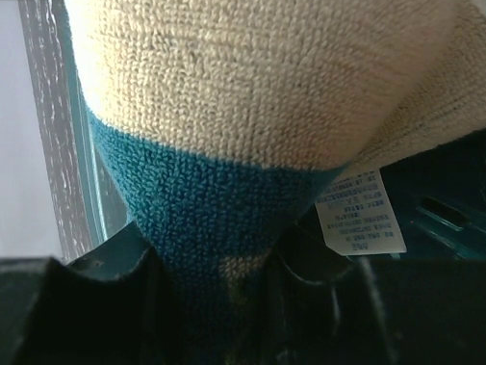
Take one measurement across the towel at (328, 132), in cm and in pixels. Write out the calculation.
True size: about 9.0 cm
Edge pixels: (93, 132), (470, 132)
Apparent size = 470 - 93 = 377 px
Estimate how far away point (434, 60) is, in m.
0.077
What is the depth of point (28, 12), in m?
0.764
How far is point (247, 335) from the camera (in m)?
0.092
